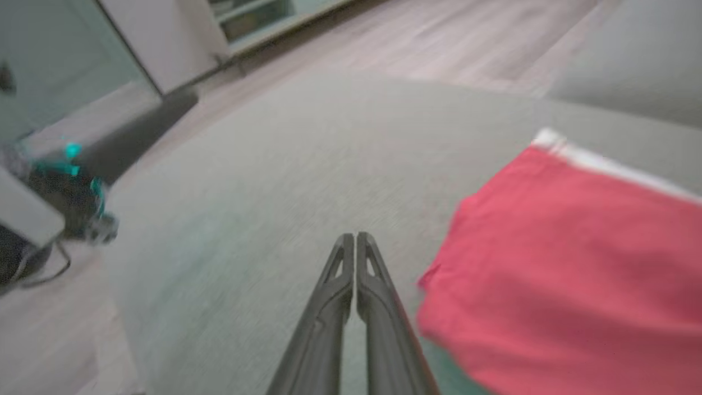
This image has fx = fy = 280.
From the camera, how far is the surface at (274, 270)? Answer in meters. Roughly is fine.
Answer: It's roughly 0.24 meters from the lens.
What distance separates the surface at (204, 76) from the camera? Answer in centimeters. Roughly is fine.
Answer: Roughly 198 centimeters.
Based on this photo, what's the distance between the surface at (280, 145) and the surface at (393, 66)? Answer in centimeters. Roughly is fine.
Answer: It's about 123 centimeters.
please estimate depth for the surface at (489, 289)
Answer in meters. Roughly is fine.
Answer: Roughly 0.14 meters.
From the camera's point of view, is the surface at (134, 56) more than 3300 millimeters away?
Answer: no
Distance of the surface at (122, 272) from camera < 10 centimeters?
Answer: no
